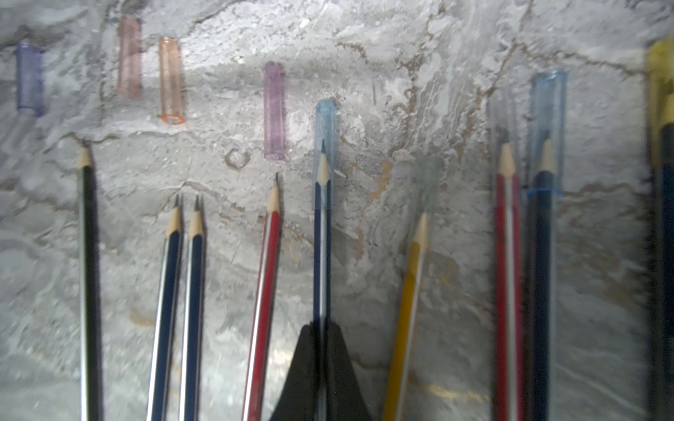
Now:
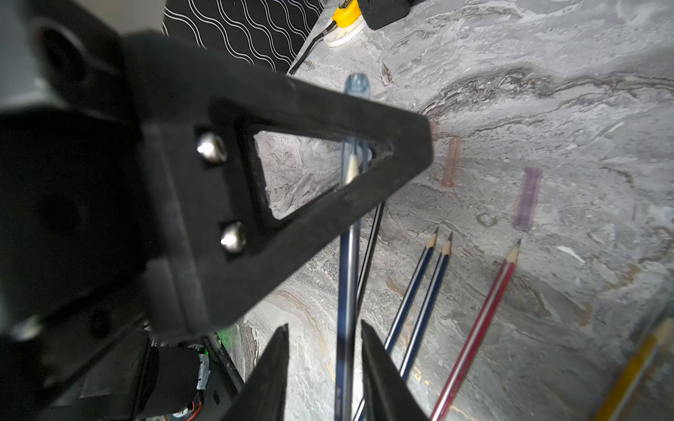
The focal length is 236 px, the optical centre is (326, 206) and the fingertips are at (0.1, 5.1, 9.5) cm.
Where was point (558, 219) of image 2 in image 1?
[311, 128]
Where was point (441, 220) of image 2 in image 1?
[183, 180]
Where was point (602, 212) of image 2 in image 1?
[348, 104]
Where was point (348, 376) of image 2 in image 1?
out of view
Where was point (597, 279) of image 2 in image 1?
[360, 193]
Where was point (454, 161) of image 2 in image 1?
[176, 79]
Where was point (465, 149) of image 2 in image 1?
[188, 56]
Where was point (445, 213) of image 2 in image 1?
[185, 168]
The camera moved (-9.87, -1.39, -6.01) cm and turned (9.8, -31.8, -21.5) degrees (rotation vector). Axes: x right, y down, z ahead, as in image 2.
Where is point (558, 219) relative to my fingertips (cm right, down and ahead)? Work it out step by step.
Same point in image 1: (311, 128)
Lens distortion: small
Without the rotation = (311, 128) rotated by (-9.8, 31.8, 21.5) degrees = (474, 189)
Shift in x = 474 - 558 = -84 px
Pixels from centre = 474 - 326 = 148 px
Depth = (focal length · move right - pixels from centre · move ahead) / shift = (236 · (-9.87) - 148 · (-6.01)) / (-84) = (-2329.32 - (-889.48)) / (-84) = -1439.84 / (-84) = 17.1 cm
Right of the camera = (x - centre x) · depth / focal length = (558 - 326) · 17.1 / 236 = 16.8 cm
Down from the camera = (y - centre y) · depth / focal length = (219 - 206) · 17.1 / 236 = 0.9 cm
From the fingertips = (right, down, depth) - fingertips = (16.8, 0.9, 17.1) - (0.1, 5.1, 9.5) = (16.7, -4.2, 7.6) cm
Between the fingers? no
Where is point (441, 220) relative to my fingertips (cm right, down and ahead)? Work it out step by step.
Same point in image 1: (183, 180)
Lens distortion: small
Without the rotation = (183, 180) rotated by (-9.8, 31.8, 21.5) degrees = (336, 201)
Shift in x = 336 - 441 = -105 px
Pixels from centre = 336 - 326 = 10 px
Depth = (focal length · move right - pixels from centre · move ahead) / shift = (236 · (-9.87) - 10 · (-6.01)) / (-105) = (-2329.32 - (-60.1)) / (-105) = -2269.22 / (-105) = 21.6 cm
Right of the camera = (x - centre x) · depth / focal length = (441 - 326) · 21.6 / 236 = 10.5 cm
Down from the camera = (y - centre y) · depth / focal length = (220 - 206) · 21.6 / 236 = 1.3 cm
From the fingertips = (right, down, depth) - fingertips = (10.5, 1.3, 21.6) - (0.1, 5.1, 9.5) = (10.4, -3.8, 12.1) cm
Between the fingers? no
